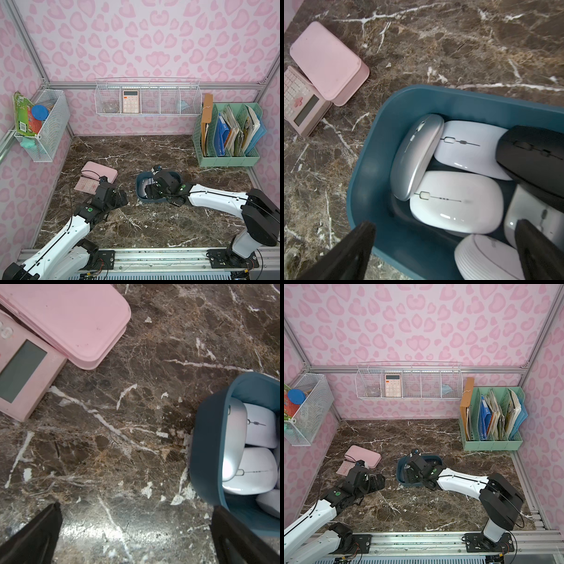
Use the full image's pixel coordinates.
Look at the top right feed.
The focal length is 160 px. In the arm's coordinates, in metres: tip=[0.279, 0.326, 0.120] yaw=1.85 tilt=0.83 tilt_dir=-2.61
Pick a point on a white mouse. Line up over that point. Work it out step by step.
White mouse: pixel (457, 201)
Going straight down, the gripper lands at: (461, 217)
Gap right in the picture ~ -0.004 m
Gap up in the picture ~ 0.015 m
Picture right, in the arm's axes = (cos(yaw), sin(yaw)) = (cos(1.85), sin(1.85)) = (-0.276, 0.961)
Picture up, in the arm's axes = (-sin(yaw), cos(yaw)) = (-0.961, -0.276)
Move = gap right * picture right + gap up * picture up = -0.004 * (-0.276, 0.961) + 0.015 * (-0.961, -0.276) = (-0.013, -0.008) m
Target = tip + move = (0.279, 0.326) + (-0.013, -0.008) = (0.266, 0.318) m
Distance to move = sqrt((-0.013)**2 + (-0.008)**2) = 0.015 m
Lined up already (within 0.02 m)? 0.015 < 0.02, so yes
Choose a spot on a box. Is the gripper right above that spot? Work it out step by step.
Box: pixel (462, 99)
Going straight down, the gripper lands at: (461, 217)
Gap right in the picture ~ 0.009 m
Gap up in the picture ~ 0.114 m
Picture right, in the arm's axes = (cos(yaw), sin(yaw)) = (cos(1.85), sin(1.85)) = (-0.276, 0.961)
Picture up, in the arm's axes = (-sin(yaw), cos(yaw)) = (-0.961, -0.276)
Move = gap right * picture right + gap up * picture up = 0.009 * (-0.276, 0.961) + 0.114 * (-0.961, -0.276) = (-0.112, -0.023) m
Target = tip + move = (0.279, 0.326) + (-0.112, -0.023) = (0.167, 0.303) m
Distance to move = sqrt((-0.112)**2 + (-0.023)**2) = 0.114 m
Lined up (within 0.02 m)? 0.114 >= 0.02, so no
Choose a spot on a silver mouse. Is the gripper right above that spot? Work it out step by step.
Silver mouse: pixel (416, 155)
Going straight down, the gripper lands at: (461, 217)
Gap right in the picture ~ -0.052 m
Gap up in the picture ~ 0.063 m
Picture right, in the arm's axes = (cos(yaw), sin(yaw)) = (cos(1.85), sin(1.85)) = (-0.276, 0.961)
Picture up, in the arm's axes = (-sin(yaw), cos(yaw)) = (-0.961, -0.276)
Move = gap right * picture right + gap up * picture up = -0.052 * (-0.276, 0.961) + 0.063 * (-0.961, -0.276) = (-0.046, -0.067) m
Target = tip + move = (0.279, 0.326) + (-0.046, -0.067) = (0.233, 0.259) m
Distance to move = sqrt((-0.046)**2 + (-0.067)**2) = 0.081 m
Lined up (within 0.02 m)? 0.081 >= 0.02, so no
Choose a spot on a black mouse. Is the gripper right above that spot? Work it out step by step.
Black mouse: pixel (554, 167)
Going straight down, the gripper lands at: (461, 217)
Gap right in the picture ~ 0.085 m
Gap up in the picture ~ 0.041 m
Picture right, in the arm's axes = (cos(yaw), sin(yaw)) = (cos(1.85), sin(1.85)) = (-0.276, 0.961)
Picture up, in the arm's axes = (-sin(yaw), cos(yaw)) = (-0.961, -0.276)
Move = gap right * picture right + gap up * picture up = 0.085 * (-0.276, 0.961) + 0.041 * (-0.961, -0.276) = (-0.063, 0.070) m
Target = tip + move = (0.279, 0.326) + (-0.063, 0.070) = (0.216, 0.396) m
Distance to move = sqrt((-0.063)**2 + 0.070**2) = 0.094 m
Lined up (within 0.02 m)? 0.094 >= 0.02, so no
